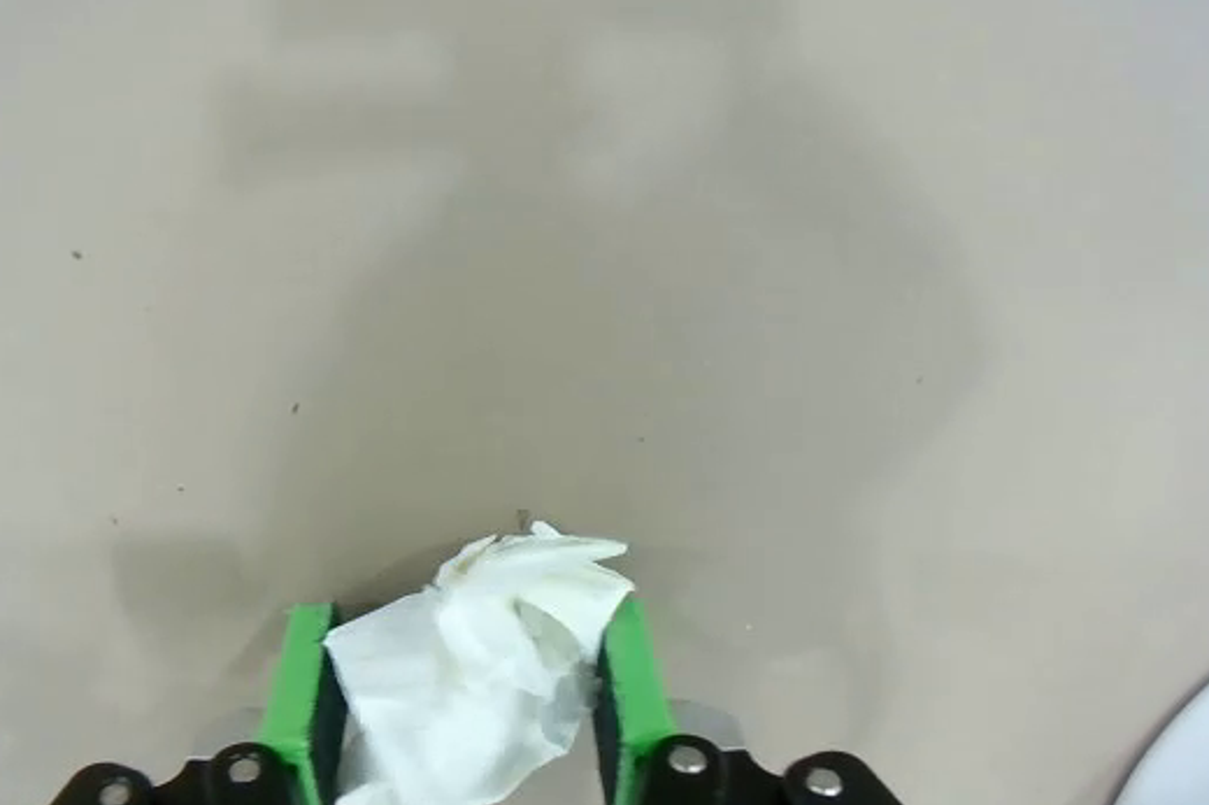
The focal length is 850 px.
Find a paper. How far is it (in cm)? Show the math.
Pixel: (466, 678)
Opposite edges: (338, 627), (582, 716)
Span in pixels = sqrt((582 - 338)**2 + (716 - 627)**2) = 260 px
Real span ~ 4.2 cm
Distance from the camera = focal length * real span / span in pixels = 850 * 4.2 / 260 = 13.7 cm
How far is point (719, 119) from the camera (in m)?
0.12
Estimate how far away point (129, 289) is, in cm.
12.4
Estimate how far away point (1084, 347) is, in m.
0.14
